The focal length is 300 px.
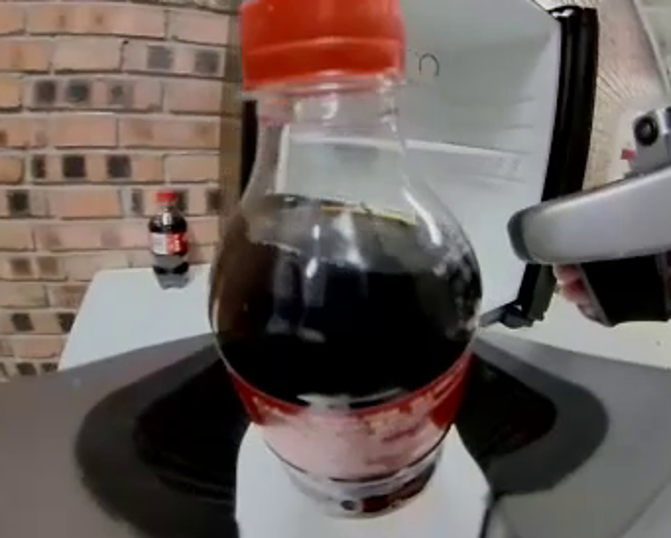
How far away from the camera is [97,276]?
1.446 feet

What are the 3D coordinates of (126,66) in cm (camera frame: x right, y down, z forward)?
(-33.0, -29.0, 32.9)

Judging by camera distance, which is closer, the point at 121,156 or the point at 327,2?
the point at 327,2

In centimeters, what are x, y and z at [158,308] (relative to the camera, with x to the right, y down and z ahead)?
(-25.4, 6.7, 40.6)

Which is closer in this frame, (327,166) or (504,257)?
(327,166)

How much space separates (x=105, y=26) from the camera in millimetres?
283

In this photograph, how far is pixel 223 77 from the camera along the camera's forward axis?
1.315 feet

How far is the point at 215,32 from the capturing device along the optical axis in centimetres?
35.9

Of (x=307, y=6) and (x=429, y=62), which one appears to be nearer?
(x=307, y=6)

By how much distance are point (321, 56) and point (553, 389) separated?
0.119 meters

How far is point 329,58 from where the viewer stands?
63mm

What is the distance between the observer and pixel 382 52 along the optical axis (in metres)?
0.065

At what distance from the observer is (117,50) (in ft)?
1.017

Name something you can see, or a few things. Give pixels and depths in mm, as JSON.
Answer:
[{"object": "red-capped cola bottle", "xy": [343, 337], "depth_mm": 82}, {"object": "desk", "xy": [113, 316], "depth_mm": 373}]

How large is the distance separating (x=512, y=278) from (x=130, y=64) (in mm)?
682

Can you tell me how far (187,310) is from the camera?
1.356 ft

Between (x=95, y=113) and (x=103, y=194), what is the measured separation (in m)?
0.131

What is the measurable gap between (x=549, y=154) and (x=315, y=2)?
411 mm
